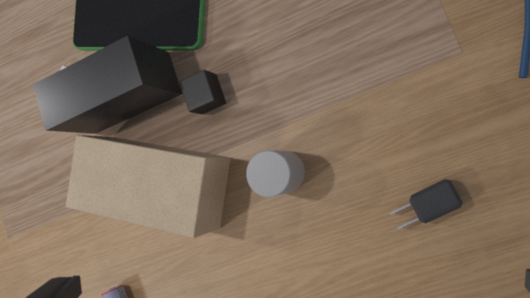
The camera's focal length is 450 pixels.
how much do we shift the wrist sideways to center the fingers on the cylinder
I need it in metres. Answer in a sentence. Measured sideways from the fingers, the position of the cylinder is 0.016 m to the left.
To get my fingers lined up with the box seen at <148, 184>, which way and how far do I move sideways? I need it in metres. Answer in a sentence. The left/right displacement of the box seen at <148, 184> relative to the tool tip is 0.125 m to the left.
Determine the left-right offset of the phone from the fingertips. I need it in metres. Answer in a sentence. The off-center distance of the phone from the gripper centerline is 0.151 m to the left.
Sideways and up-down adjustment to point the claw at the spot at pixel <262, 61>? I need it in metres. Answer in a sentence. For a straight-on approach to the spot at pixel <262, 61>, shift the end effector 0.029 m to the left and 0.045 m up.
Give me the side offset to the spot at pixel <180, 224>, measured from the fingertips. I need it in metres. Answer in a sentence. The lateral shift required before the jaws line up with the spot at pixel <180, 224> is 0.095 m to the left.
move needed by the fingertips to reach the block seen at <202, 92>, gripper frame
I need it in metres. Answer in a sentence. Seen from the gripper's frame, the fingertips reach the block seen at <202, 92> by moving 0.082 m to the left, 0.019 m up and 0.297 m forward.
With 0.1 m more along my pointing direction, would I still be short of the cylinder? Yep
